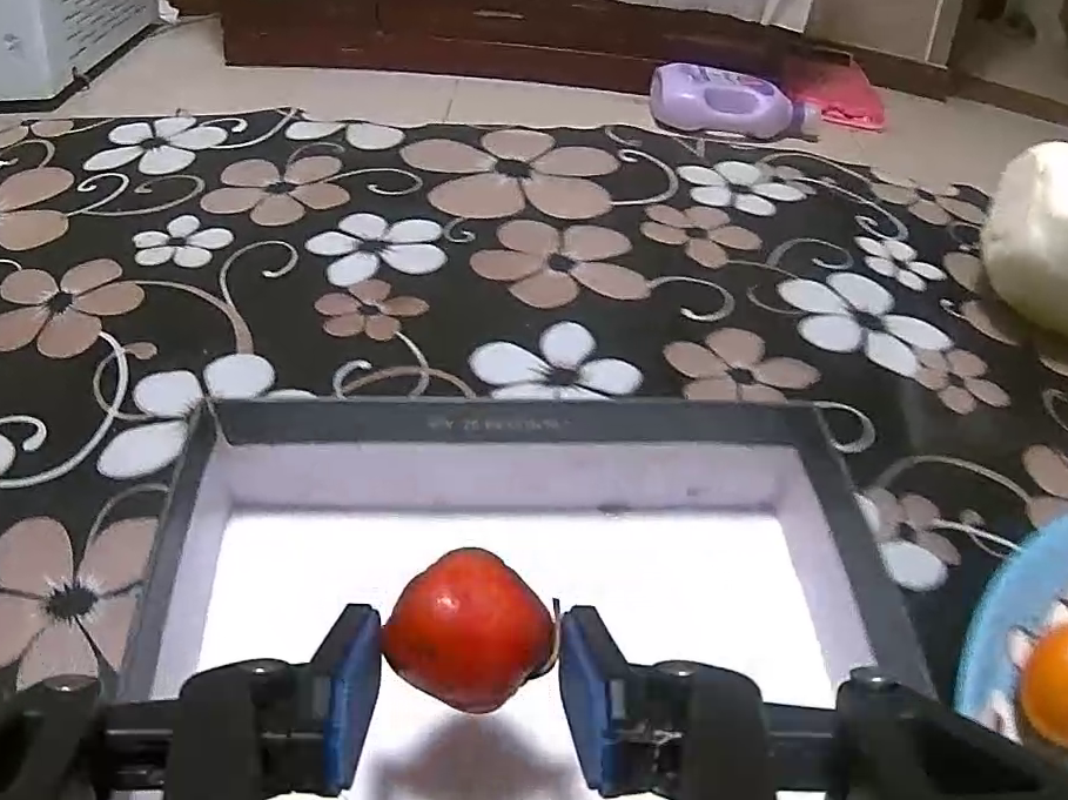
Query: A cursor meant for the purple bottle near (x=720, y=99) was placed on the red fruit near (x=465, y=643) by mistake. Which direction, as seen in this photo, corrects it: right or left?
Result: right
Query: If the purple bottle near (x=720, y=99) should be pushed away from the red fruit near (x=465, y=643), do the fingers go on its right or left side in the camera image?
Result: left
